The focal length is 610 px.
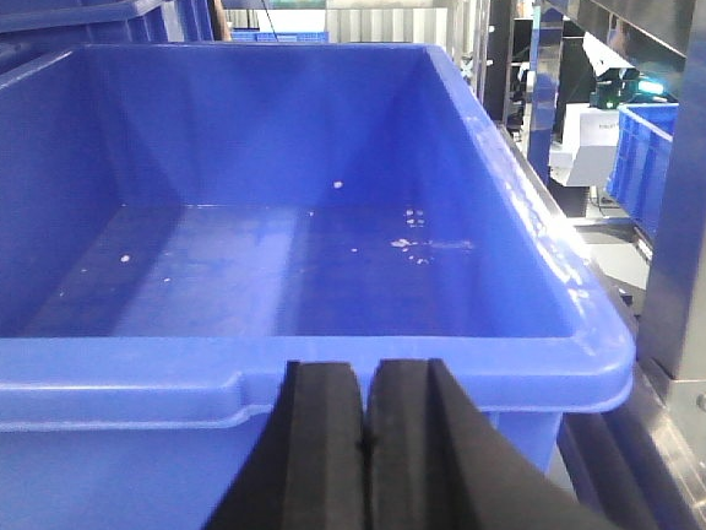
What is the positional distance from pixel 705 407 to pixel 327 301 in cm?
26.7

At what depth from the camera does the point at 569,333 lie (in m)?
0.195

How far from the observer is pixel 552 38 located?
903 mm

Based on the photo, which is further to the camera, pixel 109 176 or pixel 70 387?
pixel 109 176

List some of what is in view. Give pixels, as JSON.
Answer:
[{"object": "bin", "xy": [280, 369]}]

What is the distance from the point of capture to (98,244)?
57.2cm

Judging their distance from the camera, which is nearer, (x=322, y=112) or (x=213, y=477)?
(x=213, y=477)

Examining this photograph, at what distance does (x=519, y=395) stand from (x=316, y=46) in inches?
18.51

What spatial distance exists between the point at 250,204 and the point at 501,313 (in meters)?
0.407

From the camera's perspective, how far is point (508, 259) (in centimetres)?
27.0

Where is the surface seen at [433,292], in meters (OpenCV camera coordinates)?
(0.066, 0.023, 0.502)

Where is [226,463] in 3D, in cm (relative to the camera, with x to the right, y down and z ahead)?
(-4.0, 6.2, 19.9)

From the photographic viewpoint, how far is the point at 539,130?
955 millimetres

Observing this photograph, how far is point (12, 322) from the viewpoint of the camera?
0.447 metres

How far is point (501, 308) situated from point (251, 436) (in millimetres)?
140

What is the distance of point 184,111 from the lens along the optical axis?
1.961 ft

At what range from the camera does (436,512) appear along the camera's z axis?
3.15 inches

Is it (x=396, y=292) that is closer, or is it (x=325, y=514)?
(x=325, y=514)
